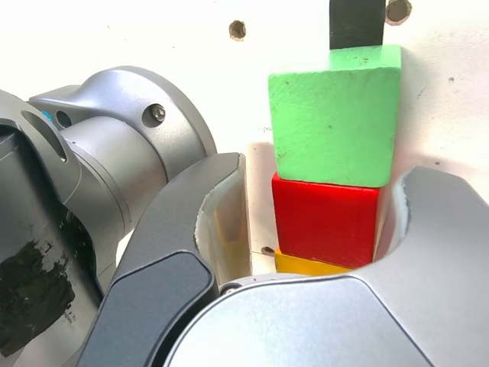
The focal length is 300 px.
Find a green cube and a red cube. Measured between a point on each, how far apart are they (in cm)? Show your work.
Green cube: at (336, 118), depth ≈ 9.7 cm
Red cube: at (325, 217), depth ≈ 11.7 cm
Offset across the image ≈ 3.5 cm
Depth offset = 11.7 - 9.7 = 2.0 cm
Straight-line distance = √(offset across the image² + depth offset²) = √(3.5² + 2.0²) = 4.0 cm
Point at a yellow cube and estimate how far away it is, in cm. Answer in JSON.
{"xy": [310, 265], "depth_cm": 13.2}
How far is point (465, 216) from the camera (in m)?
0.074
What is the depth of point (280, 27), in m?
0.126
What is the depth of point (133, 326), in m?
0.060
